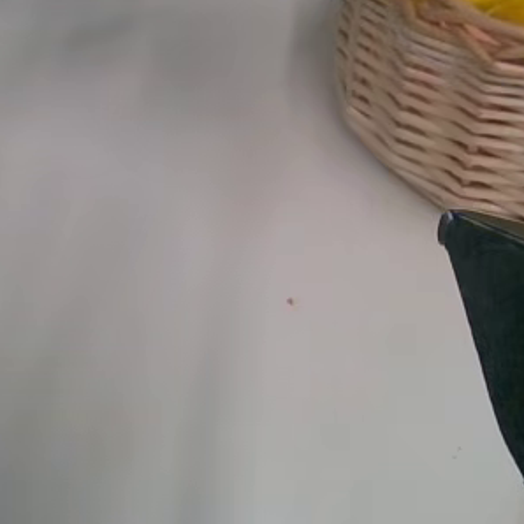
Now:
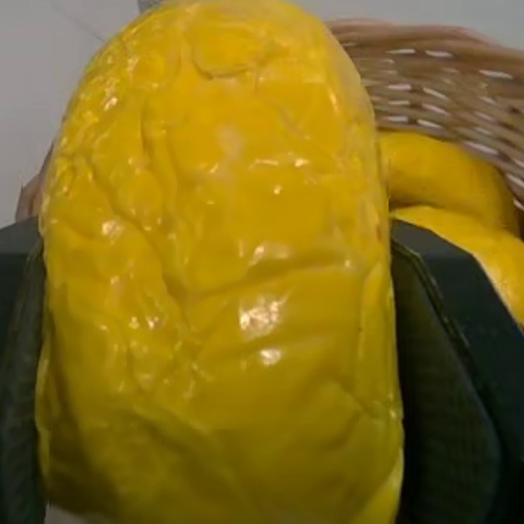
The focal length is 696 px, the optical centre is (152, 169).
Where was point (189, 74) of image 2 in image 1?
out of view
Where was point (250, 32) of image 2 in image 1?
out of view
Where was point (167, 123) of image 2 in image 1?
out of view
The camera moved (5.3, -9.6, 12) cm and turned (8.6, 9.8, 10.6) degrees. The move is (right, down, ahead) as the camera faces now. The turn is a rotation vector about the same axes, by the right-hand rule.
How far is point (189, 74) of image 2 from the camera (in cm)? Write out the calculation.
Same point in image 1: out of view, so can't triangulate
Depth by eye ≈ 8.2 cm
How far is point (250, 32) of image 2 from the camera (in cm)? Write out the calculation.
Same point in image 1: out of view, so can't triangulate
Depth by eye ≈ 8.6 cm
